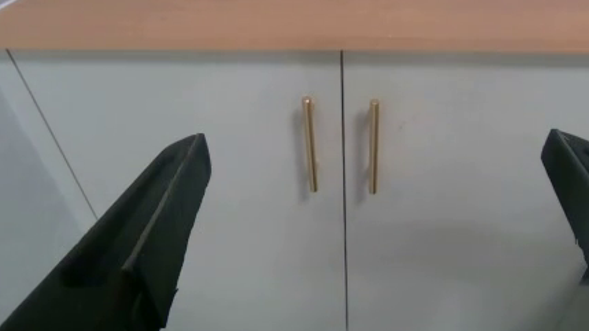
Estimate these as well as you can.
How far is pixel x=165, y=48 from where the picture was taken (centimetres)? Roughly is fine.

I'd estimate 52 centimetres.

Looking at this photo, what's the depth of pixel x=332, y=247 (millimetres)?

Depth: 758 millimetres.

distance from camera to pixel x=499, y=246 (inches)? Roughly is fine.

28 inches, roughly.

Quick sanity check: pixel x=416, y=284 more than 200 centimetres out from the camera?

No.

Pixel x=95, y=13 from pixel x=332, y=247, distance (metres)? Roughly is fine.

Looks like 0.48 metres.

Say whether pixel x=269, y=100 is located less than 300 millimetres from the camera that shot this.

No.

